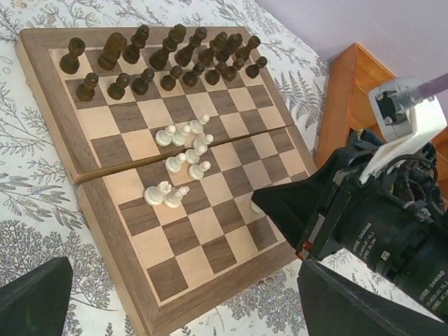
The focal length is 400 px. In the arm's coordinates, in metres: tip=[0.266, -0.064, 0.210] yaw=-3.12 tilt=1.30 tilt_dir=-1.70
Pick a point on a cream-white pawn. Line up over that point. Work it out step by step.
Cream-white pawn: at (156, 193)
Going straight down, the gripper lands at: (61, 328)
Offset right in the image ≈ 0.061 m
Offset up in the image ≈ 0.118 m
Image right, in the arm's axes = (cos(yaw), sin(yaw)) = (cos(-3.12), sin(-3.12)) = (-1.000, -0.022)
Image up, in the arm's axes = (-sin(yaw), cos(yaw)) = (0.022, -1.000)
Move = offset right × image right + offset up × image up = 0.061 × (-1.000, -0.022) + 0.118 × (0.022, -1.000) = (-0.058, -0.119) m
Goal = tip + move = (0.266, -0.064) + (-0.058, -0.119) = (0.208, -0.183) m
Distance to move = √((-0.058)² + (-0.119)²) = 0.132 m
Lined up to begin with (within 0.02 m)? 0.132 ≥ 0.02, so no
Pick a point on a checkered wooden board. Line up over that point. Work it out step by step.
Checkered wooden board: at (104, 129)
Going straight down, the gripper lands at: (61, 328)
Offset right in the image ≈ 0.010 m
Offset up in the image ≈ 0.171 m
Image right, in the arm's axes = (cos(yaw), sin(yaw)) = (cos(-3.12), sin(-3.12)) = (-1.000, -0.022)
Image up, in the arm's axes = (-sin(yaw), cos(yaw)) = (0.022, -1.000)
Move = offset right × image right + offset up × image up = 0.010 × (-1.000, -0.022) + 0.171 × (0.022, -1.000) = (-0.006, -0.171) m
Goal = tip + move = (0.266, -0.064) + (-0.006, -0.171) = (0.260, -0.235) m
Distance to move = √((-0.006)² + (-0.171)²) = 0.171 m
Lined up to begin with (within 0.02 m)? 0.171 ≥ 0.02, so no
